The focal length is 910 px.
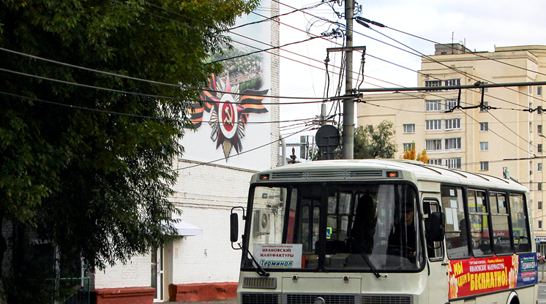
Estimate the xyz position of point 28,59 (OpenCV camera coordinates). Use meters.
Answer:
(-4.42, -1.67, 16.72)

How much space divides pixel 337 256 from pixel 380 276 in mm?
582

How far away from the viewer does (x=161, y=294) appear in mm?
31978

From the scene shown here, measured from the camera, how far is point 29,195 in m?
16.6

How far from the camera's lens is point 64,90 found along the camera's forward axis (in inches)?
691

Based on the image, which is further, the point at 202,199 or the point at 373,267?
the point at 202,199

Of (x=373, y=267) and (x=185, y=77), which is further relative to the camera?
(x=185, y=77)

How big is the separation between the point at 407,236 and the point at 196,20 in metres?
9.70

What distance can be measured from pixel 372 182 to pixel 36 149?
8.66 meters

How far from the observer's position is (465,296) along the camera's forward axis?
39.1 feet

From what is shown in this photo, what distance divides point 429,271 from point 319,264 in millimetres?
1303

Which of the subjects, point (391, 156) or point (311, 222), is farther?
point (391, 156)

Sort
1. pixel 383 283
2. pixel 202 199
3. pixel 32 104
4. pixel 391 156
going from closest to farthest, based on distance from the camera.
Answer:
pixel 383 283 < pixel 32 104 < pixel 202 199 < pixel 391 156

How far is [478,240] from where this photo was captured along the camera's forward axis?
41.8ft

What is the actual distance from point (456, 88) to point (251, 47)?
15468mm

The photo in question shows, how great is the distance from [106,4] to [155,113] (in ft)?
12.2

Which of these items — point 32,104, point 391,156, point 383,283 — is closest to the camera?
point 383,283

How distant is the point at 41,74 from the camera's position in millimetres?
17122

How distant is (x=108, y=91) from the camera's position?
1802cm

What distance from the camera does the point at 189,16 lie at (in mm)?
19017

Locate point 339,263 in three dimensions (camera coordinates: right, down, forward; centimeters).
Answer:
(79, 132, 1076)

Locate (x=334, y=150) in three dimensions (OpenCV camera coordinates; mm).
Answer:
(1565, -28, 23248)

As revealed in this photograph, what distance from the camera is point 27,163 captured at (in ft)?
54.9
